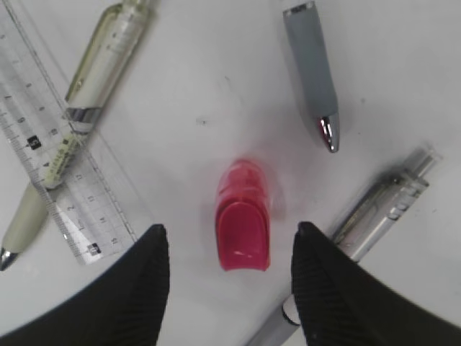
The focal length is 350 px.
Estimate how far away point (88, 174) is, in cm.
15.0
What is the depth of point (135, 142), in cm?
15.1
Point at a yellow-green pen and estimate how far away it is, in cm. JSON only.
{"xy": [101, 65], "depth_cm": 13.4}
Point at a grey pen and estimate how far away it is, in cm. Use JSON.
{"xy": [313, 65], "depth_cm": 12.8}
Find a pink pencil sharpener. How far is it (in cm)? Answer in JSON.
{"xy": [244, 217], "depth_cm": 12.0}
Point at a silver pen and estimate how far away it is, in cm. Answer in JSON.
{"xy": [382, 202], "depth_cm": 14.4}
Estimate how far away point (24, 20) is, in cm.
13.8
